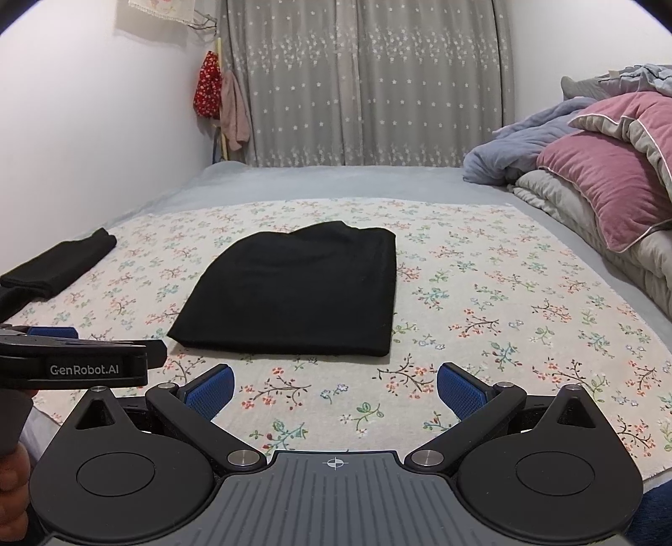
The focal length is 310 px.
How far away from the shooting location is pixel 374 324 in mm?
292

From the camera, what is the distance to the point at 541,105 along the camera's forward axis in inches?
58.62

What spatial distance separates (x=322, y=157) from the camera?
2288mm

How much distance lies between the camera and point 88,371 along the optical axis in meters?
0.11

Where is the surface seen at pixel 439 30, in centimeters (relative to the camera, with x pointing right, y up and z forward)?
(74.3, 193.6, 163.9)

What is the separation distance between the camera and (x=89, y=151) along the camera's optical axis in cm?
120.2

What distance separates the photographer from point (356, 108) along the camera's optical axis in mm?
2035

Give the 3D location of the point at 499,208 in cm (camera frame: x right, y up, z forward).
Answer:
(39.9, 20.8, 69.2)

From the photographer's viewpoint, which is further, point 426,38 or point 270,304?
point 426,38

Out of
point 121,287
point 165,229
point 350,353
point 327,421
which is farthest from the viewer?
point 165,229

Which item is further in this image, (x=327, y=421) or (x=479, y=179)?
(x=479, y=179)

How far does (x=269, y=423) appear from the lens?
213 millimetres

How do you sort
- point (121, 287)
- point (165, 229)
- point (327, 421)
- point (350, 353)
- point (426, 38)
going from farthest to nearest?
point (426, 38) > point (165, 229) > point (121, 287) > point (350, 353) > point (327, 421)

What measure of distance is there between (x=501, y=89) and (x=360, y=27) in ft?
3.80

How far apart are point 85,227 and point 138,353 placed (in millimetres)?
1799

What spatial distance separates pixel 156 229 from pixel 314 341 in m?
0.64

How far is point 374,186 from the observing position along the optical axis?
939 mm

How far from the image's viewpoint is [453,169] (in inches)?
53.74

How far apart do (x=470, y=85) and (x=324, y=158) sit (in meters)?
1.29

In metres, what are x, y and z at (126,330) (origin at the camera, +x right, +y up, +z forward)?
(-0.263, -0.048, 0.325)

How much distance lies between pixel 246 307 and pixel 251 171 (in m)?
1.33

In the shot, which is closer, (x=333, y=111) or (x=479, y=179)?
(x=479, y=179)
